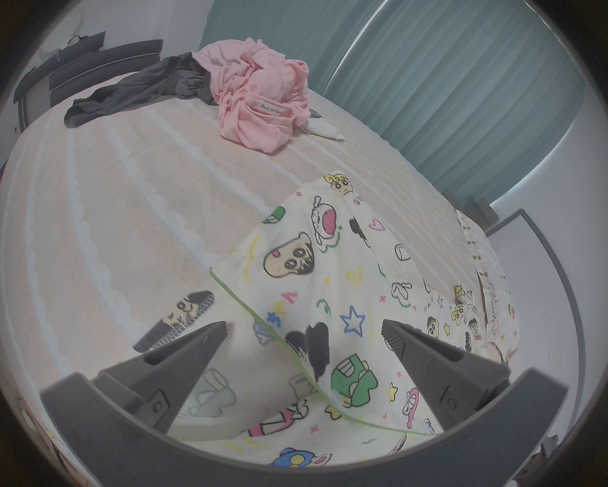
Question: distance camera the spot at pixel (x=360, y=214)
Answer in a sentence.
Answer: That's 0.216m.

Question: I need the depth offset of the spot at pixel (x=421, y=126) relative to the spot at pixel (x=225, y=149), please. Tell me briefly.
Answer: 0.670m more distance.

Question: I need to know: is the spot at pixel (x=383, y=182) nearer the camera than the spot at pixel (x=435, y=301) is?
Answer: Nope

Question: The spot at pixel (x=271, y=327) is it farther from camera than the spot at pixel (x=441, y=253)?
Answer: Nope

